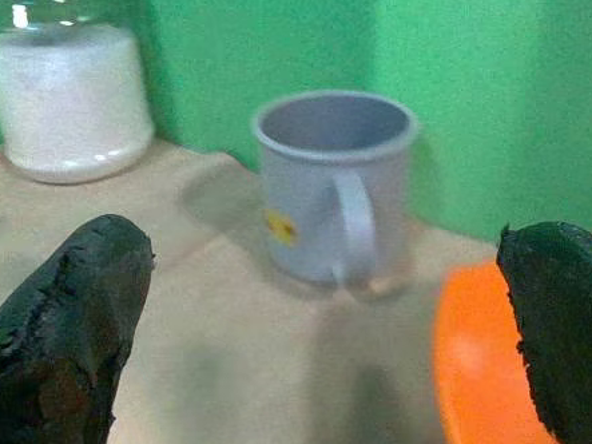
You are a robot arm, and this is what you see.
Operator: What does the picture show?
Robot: Between two dark gripper fingers, a grey mug stands on a beige surface against a green wall, with a clear jar of white contents at the left and an orange object at the right.
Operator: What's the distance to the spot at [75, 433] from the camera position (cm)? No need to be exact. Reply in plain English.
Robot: About 7cm from the camera.
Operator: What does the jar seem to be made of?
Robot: Clear glass or plastic
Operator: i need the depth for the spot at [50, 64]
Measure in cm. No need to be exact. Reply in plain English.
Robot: 35cm or so.
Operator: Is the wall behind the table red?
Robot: No, the wall is green.
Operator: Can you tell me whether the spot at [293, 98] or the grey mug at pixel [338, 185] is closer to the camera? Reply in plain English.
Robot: It's the grey mug at pixel [338, 185].
